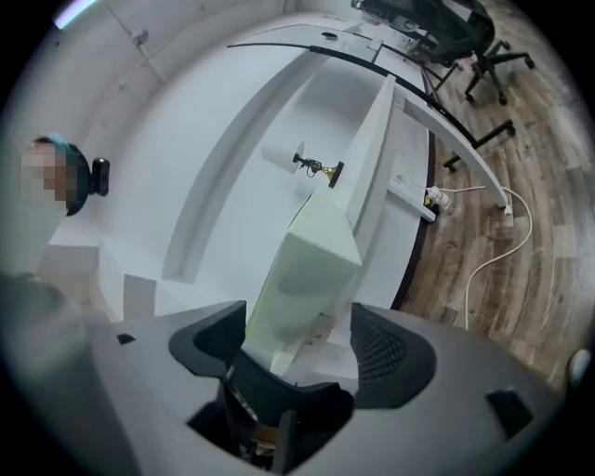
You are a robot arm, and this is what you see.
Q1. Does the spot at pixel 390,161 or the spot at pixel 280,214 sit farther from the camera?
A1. spot at pixel 280,214

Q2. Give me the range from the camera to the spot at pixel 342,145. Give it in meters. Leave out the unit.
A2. 0.846

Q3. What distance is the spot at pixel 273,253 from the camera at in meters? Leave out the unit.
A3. 0.809

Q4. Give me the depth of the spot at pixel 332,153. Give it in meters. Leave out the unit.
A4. 0.843

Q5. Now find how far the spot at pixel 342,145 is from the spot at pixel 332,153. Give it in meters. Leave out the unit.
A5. 0.110

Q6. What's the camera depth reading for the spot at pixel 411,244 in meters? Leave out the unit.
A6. 0.774

